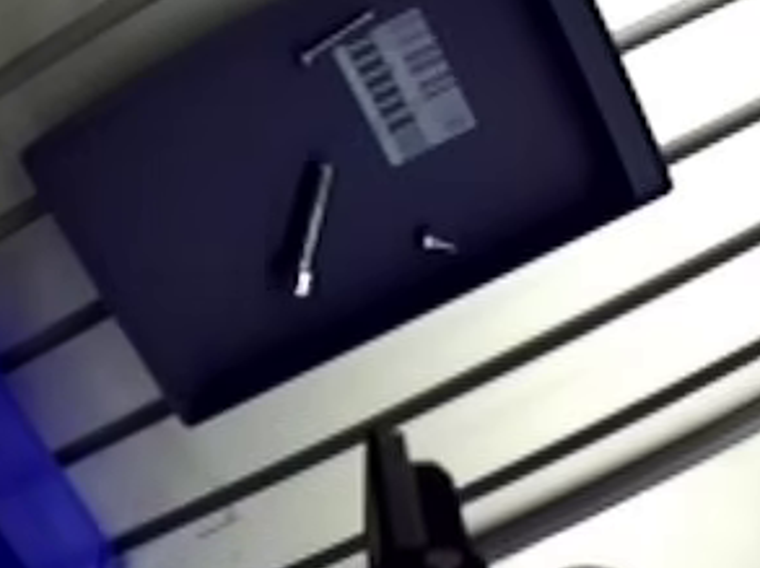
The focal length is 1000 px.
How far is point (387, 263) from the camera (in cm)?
38.5
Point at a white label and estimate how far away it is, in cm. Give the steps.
Location: (395, 68)
Opposite edges: (375, 28), (435, 146)
Apparent size = sqrt((435 - 375)**2 + (146 - 28)**2) = 132 px
Physical size ~ 5.0 cm
Depth = focal length * physical size / apparent size = 1000 * 5.0 / 132 = 37.9 cm
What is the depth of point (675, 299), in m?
0.40
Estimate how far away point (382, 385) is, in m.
0.41
